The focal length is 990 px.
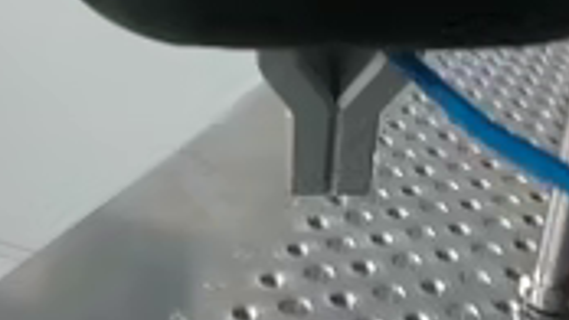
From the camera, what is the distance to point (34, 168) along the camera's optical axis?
1516 mm

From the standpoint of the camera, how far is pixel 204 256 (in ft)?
0.914

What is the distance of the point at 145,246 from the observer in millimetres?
280

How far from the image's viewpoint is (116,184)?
1473 millimetres

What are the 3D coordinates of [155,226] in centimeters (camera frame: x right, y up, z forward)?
(-3.8, -2.0, 29.2)

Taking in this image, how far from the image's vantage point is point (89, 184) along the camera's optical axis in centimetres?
148.9

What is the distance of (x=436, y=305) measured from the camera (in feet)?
0.876

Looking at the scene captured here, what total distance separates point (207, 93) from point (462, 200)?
1055 millimetres

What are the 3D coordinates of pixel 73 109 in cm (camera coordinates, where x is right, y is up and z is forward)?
(-31.1, 7.5, 145.4)

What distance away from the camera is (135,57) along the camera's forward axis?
4.550 feet

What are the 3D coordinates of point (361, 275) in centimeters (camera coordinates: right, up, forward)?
(2.1, -3.2, 27.7)

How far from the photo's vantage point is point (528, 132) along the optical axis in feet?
1.322

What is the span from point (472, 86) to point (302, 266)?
0.660 ft

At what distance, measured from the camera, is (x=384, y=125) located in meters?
0.392
